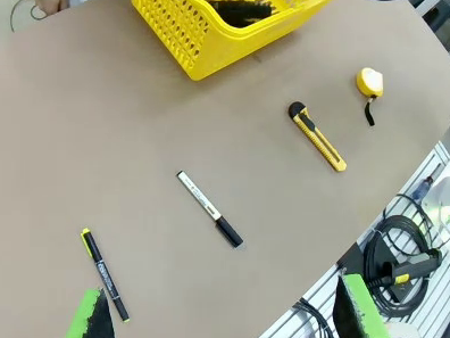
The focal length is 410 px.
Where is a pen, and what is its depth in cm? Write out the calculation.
Location: (222, 223)
Edge pixels: (179, 172), (239, 245)
Apparent span = sqrt((239 - 179)^2 + (245 - 172)^2) = 94 px
Physical span ≈ 13.7 cm
Distance from the camera = focal length * physical span / apparent span = 410 * 13.7 / 94 = 59.8 cm
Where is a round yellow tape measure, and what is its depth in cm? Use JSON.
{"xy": [371, 83], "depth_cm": 75.5}
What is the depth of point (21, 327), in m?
0.472
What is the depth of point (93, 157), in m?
0.571
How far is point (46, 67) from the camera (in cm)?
59.2
